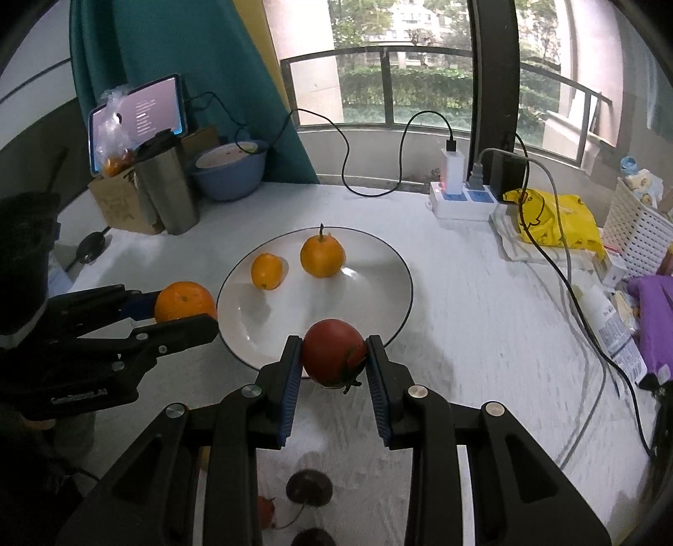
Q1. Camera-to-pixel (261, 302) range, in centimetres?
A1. 25.1 centimeters from the camera.

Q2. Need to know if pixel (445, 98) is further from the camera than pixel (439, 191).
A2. Yes.

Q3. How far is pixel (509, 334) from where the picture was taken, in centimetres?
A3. 19.2 centimeters.

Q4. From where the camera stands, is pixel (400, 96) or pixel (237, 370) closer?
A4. Pixel (237, 370), it seems.

